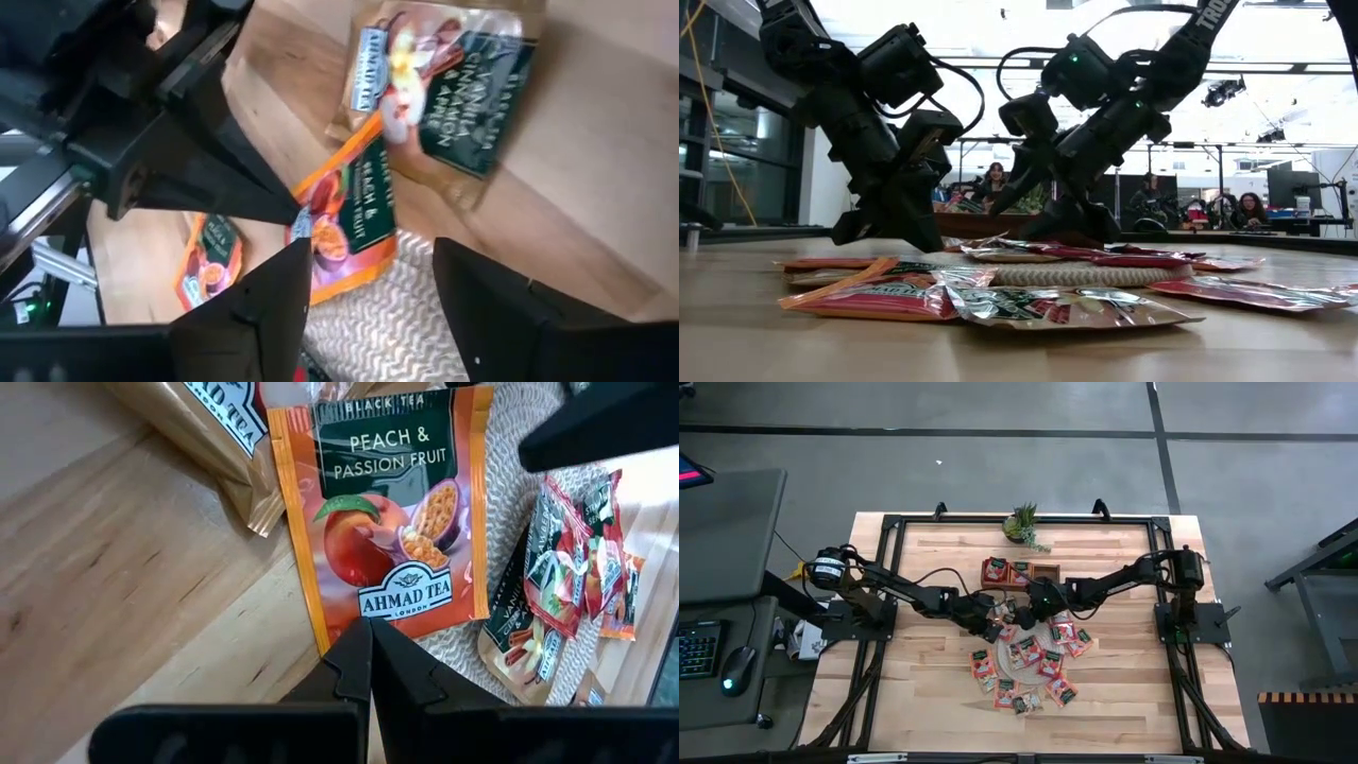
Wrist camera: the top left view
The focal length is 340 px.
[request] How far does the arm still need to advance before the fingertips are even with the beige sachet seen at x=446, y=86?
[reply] ~1.3 in
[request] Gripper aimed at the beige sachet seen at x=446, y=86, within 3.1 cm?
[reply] no
